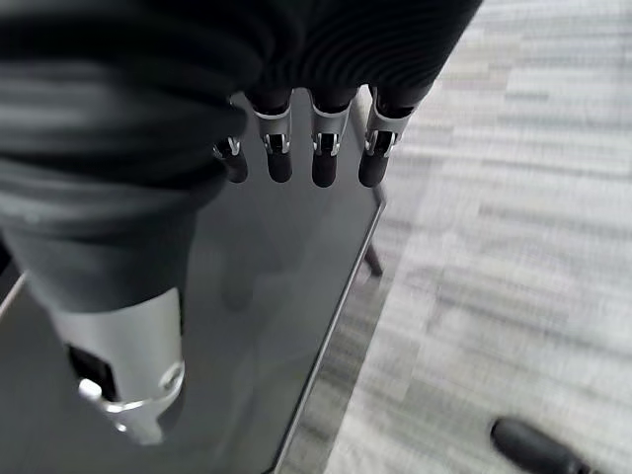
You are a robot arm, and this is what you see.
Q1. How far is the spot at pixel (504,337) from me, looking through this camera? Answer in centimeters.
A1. Its depth is about 55.1 cm.

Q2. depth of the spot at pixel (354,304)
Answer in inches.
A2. Approximately 26.6 in.

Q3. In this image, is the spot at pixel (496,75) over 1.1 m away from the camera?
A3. no

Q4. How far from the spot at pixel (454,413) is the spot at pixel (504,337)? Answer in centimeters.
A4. I'd say 15.8 cm.

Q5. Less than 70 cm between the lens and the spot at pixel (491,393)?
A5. yes

